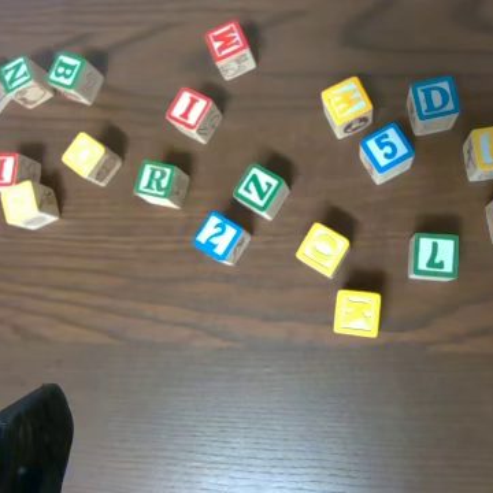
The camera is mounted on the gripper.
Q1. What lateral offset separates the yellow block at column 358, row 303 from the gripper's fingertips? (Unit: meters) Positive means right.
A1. 0.054

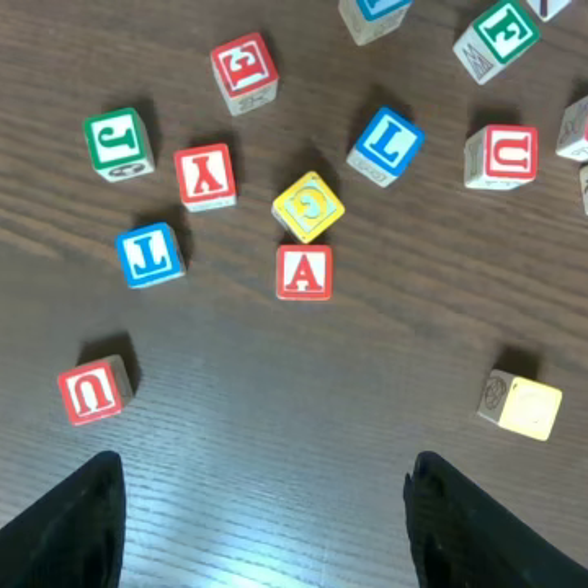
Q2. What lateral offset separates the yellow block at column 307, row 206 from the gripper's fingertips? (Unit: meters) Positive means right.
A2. 0.026

